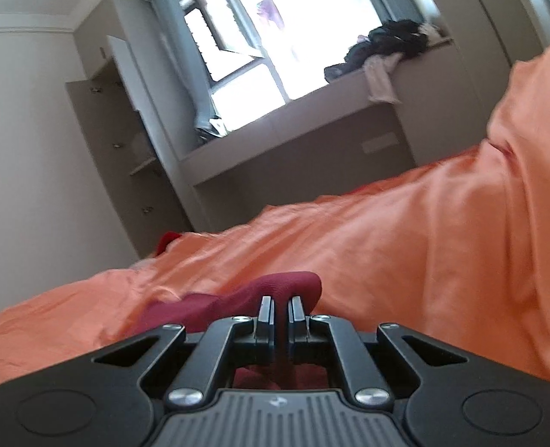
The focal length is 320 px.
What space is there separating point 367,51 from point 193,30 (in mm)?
1678

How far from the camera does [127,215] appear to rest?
86.21 inches

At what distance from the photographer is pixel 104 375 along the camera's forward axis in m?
0.056

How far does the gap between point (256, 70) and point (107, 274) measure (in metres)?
2.009

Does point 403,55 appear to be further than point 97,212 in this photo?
No

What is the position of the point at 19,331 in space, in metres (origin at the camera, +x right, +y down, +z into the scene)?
(-0.709, 0.295, 0.631)

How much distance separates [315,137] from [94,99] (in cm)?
178.9

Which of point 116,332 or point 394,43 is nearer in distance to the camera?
point 116,332

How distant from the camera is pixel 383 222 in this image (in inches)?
14.44

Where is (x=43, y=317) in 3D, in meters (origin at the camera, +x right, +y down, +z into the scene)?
(-0.698, 0.279, 0.742)

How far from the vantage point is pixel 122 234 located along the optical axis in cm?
210.7

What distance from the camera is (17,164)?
1.490 m

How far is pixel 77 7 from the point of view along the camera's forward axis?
187.5cm

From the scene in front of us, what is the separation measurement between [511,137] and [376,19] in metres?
2.322

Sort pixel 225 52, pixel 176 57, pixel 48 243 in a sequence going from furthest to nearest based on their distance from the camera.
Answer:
pixel 176 57
pixel 225 52
pixel 48 243

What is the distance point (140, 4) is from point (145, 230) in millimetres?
1938

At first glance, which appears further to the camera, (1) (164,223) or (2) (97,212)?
(1) (164,223)

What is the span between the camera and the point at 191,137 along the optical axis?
2228mm

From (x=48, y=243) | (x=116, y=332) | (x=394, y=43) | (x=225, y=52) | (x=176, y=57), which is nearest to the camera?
(x=116, y=332)

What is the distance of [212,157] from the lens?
78.29 inches

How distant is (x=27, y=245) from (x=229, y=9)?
7.391ft

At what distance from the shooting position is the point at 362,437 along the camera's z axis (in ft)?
0.153

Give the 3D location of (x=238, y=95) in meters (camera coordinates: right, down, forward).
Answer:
(-0.304, -1.064, 2.502)
